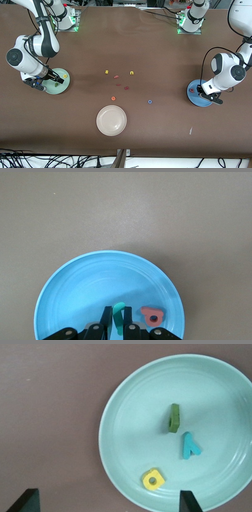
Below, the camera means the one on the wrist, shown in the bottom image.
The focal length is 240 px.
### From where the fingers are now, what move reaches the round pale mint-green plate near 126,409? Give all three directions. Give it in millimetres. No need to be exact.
Shift 11mm to the right, 45mm up and 129mm forward.

